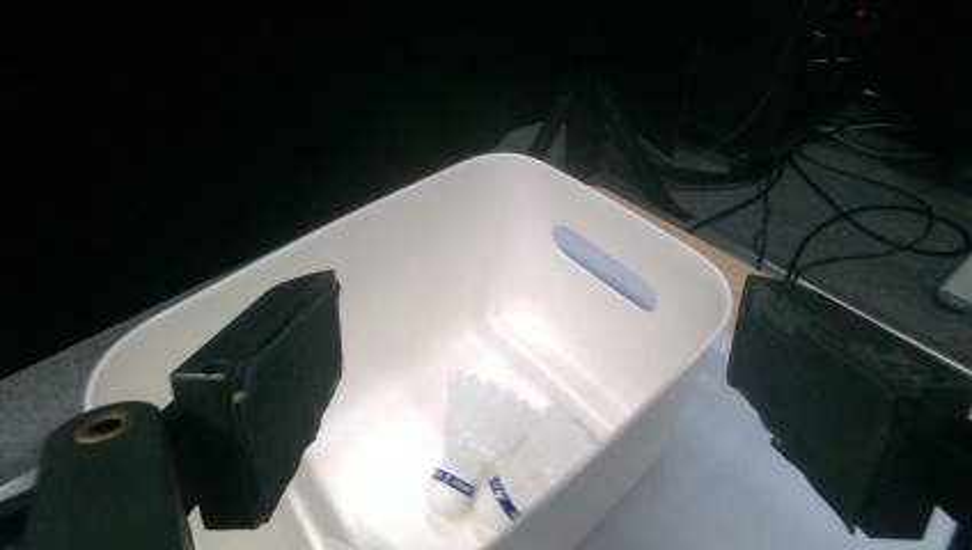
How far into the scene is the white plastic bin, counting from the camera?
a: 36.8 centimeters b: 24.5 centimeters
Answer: a
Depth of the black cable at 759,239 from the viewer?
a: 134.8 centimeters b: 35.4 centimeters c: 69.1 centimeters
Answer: a
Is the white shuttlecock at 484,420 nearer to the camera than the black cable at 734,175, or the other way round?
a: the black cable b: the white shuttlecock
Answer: b
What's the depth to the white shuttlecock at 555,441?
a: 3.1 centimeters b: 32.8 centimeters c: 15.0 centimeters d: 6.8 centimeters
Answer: b
